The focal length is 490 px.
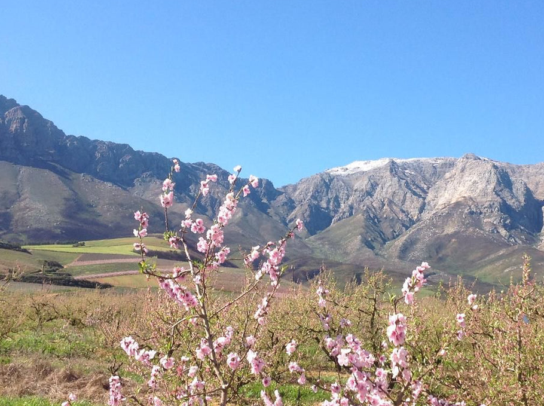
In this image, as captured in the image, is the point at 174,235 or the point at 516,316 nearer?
the point at 174,235

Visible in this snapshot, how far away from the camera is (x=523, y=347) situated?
7734 mm

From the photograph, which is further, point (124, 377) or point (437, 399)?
point (124, 377)

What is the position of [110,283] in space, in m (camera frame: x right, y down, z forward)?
(-23.82, 12.20, 76.33)

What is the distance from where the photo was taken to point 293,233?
17.7 feet

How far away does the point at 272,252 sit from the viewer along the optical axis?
552cm

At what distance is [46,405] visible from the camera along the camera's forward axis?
12135 millimetres

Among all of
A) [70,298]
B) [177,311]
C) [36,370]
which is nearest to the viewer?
[177,311]

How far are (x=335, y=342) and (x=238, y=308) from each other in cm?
1134

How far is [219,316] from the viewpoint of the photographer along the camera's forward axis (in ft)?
26.4

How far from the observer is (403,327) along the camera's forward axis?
136 inches

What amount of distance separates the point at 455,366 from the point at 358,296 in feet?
31.5

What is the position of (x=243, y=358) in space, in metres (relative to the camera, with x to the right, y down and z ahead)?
(-0.27, 1.53, 4.84)

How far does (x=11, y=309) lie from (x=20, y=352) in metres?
5.36

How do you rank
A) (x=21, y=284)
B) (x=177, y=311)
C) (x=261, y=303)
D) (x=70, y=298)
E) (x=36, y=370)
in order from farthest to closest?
(x=21, y=284), (x=70, y=298), (x=36, y=370), (x=177, y=311), (x=261, y=303)

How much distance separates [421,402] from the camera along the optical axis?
178 inches

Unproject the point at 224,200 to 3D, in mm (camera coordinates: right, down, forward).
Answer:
(-514, -19, 5591)

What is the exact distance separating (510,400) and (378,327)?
10.2 m

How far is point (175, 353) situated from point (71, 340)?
1520 centimetres

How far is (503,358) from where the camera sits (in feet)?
23.2

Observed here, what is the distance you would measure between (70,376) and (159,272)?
12.6 m

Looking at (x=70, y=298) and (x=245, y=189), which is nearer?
(x=245, y=189)

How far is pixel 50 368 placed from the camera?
16.8 m
